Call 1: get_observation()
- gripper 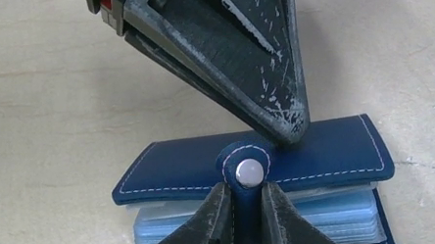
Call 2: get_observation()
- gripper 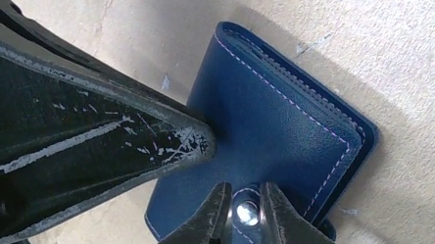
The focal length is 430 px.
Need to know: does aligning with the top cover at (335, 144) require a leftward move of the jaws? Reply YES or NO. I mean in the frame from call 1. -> NO
